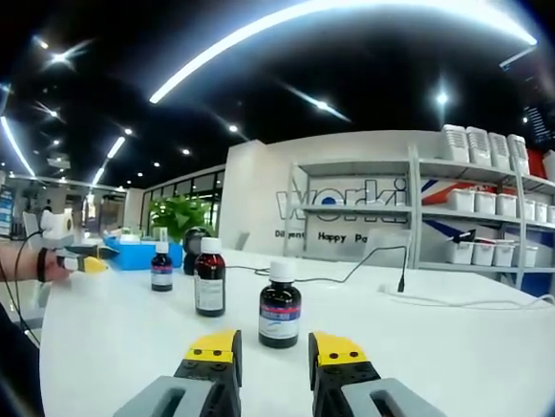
- In a camera frame with z pointing forward, is the z-offset from the small bottle at (279, 298) to the plant positive or negative? Return JSON.
- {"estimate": "positive"}
- If the image were mirrored left-to-right, which side would the small bottle at (279, 298) be on relative to the plant, right or left? Return JSON.
- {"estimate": "left"}
- To touch the small bottle at (279, 298), would the camera have to travel farther than the plant is from it? Return JSON.
- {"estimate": "no"}
- Which appears later when sweeping across the photo from left to right, the small bottle at (279, 298) or the plant? Return JSON.
- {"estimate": "the small bottle"}
